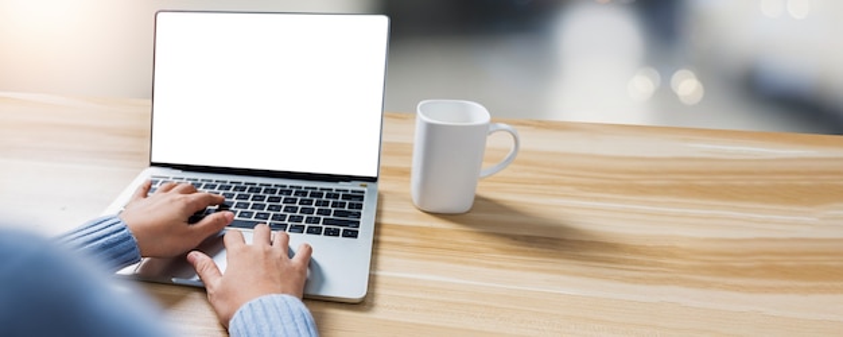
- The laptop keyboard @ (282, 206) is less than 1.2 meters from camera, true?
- yes
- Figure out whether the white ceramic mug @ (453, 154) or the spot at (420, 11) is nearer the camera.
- Should be the white ceramic mug @ (453, 154).
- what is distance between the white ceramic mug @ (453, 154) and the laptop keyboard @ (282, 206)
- ~0.209 meters
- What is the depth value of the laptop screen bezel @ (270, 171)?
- About 0.922 meters.
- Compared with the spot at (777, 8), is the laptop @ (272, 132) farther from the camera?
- no
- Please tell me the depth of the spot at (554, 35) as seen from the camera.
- Looks like 1.226 meters.
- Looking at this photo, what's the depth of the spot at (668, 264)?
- I'd say 0.796 meters.
